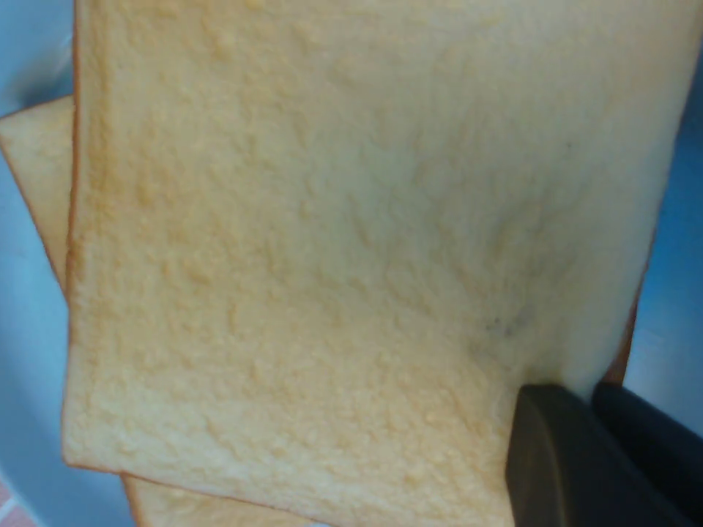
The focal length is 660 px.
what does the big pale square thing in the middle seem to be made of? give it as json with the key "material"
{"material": "bread"}
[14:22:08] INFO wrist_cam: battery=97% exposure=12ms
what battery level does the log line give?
the log line gives a battery level of 97%.
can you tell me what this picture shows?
a close-up of slices of bread stacked on a bluish plate, with dark gripper fingers at the bottom right touching the top slice.
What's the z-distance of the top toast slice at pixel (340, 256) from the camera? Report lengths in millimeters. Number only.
118
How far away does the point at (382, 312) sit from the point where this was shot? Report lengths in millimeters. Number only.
118
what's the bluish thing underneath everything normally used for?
it looks like a plate, which is normally used for serving or holding food.
